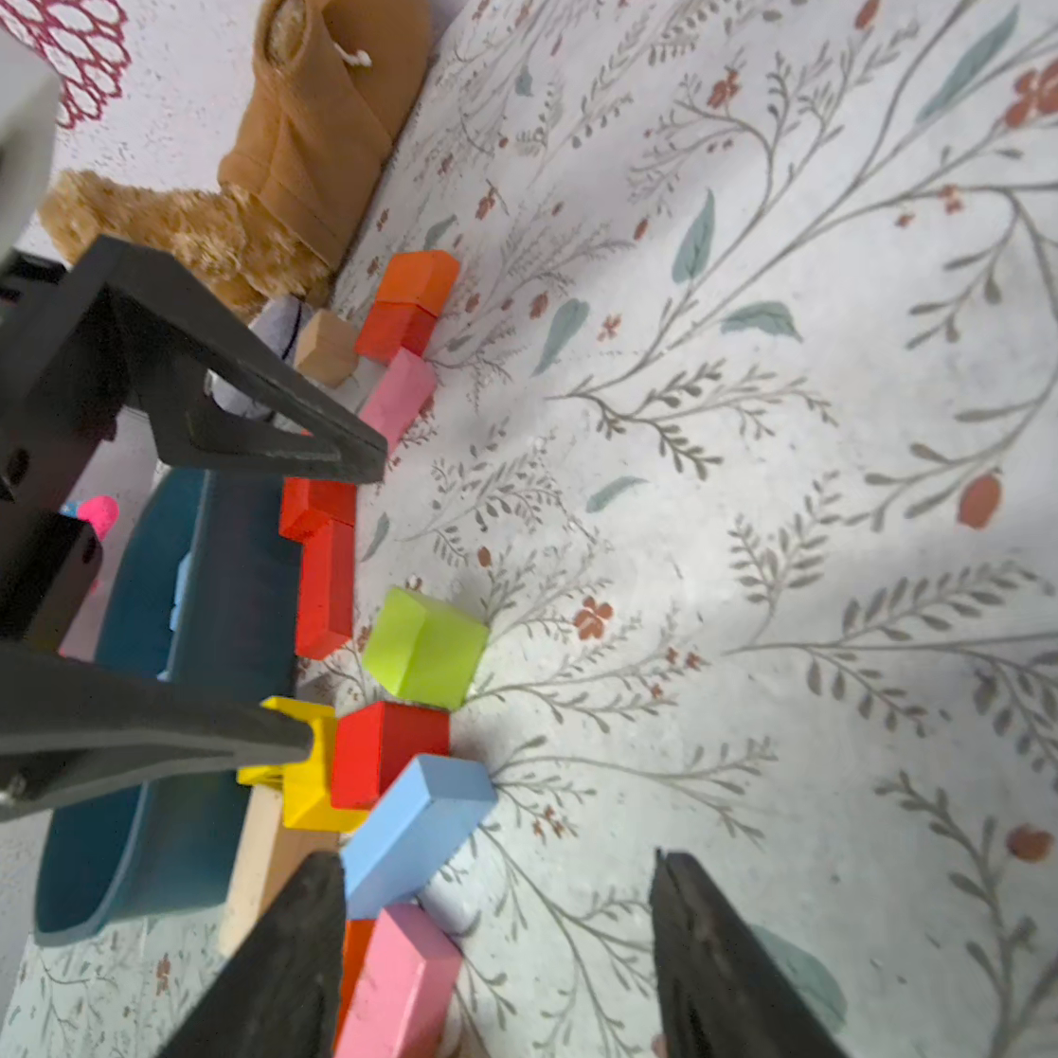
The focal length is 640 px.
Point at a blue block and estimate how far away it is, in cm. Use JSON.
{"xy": [433, 808], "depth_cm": 19.2}
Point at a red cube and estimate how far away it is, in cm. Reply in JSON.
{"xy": [388, 733], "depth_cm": 21.6}
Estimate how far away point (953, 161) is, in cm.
15.8
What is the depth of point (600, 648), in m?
0.194
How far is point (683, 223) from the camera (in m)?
0.223
